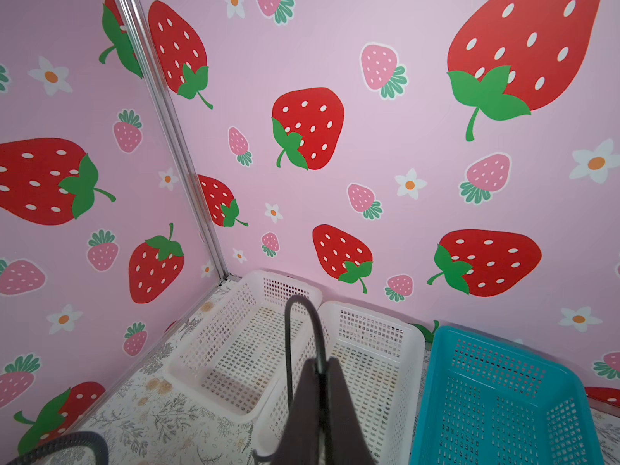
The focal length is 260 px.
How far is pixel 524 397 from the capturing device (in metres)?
0.55

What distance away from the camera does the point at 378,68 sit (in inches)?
17.84

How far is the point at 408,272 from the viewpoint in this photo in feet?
2.08

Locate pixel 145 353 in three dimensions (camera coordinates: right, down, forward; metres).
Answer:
(-0.493, 0.339, 0.815)

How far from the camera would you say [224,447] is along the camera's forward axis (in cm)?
56.2

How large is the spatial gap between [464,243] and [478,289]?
0.11 m

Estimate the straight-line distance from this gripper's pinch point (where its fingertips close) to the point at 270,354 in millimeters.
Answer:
679

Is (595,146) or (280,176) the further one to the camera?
(280,176)

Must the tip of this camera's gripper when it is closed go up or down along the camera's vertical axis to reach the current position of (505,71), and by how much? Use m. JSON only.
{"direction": "up", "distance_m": 0.276}

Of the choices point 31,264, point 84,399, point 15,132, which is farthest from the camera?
point 84,399

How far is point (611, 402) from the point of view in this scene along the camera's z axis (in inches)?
21.32

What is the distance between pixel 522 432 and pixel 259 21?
0.93m

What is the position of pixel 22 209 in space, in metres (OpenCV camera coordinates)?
(-0.554, -0.041, 0.530)

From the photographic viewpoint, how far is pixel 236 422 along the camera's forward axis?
0.50 meters

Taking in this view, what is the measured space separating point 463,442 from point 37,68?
1.06 metres

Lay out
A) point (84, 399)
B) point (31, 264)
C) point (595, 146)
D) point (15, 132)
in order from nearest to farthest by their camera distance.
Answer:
point (595, 146), point (15, 132), point (31, 264), point (84, 399)

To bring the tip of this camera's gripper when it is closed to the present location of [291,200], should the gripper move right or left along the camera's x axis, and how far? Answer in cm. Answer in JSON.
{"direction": "left", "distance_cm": 5.3}

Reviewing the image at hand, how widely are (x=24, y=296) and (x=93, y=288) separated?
0.382 ft

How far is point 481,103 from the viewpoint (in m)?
0.41

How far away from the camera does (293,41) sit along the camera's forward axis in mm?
499

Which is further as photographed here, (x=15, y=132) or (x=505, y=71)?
(x=15, y=132)

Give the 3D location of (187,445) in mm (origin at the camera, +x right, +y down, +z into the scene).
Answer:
(-260, 423, 577)

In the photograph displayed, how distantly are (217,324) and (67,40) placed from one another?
66.2cm

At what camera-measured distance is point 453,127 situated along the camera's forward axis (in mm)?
441

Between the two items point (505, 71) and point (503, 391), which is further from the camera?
point (503, 391)

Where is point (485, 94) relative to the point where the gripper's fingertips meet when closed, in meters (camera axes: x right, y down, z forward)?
(0.275, -0.254, 0.302)

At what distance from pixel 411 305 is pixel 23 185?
87.3 centimetres
